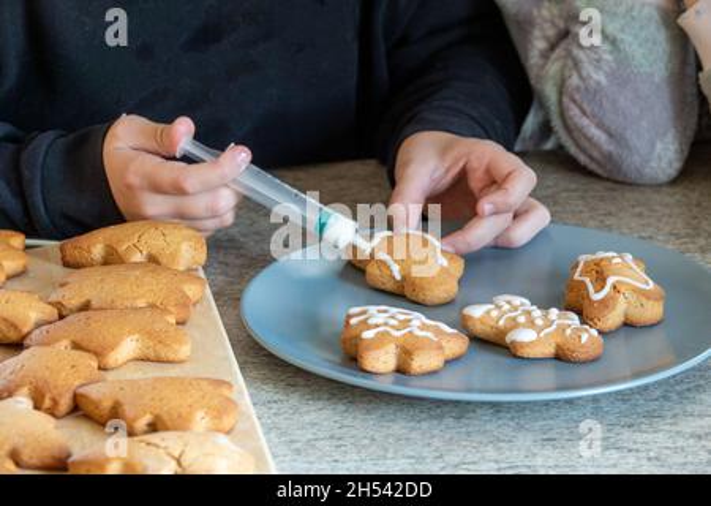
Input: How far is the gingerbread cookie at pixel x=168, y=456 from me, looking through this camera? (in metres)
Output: Close to 0.836 m.
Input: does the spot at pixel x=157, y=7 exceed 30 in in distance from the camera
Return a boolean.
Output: true
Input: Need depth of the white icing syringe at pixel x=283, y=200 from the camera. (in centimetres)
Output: I'd say 110.6 cm.
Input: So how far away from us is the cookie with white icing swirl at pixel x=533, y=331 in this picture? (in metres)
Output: Around 0.981 m.
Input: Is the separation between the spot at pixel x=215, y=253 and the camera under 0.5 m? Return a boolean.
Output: false
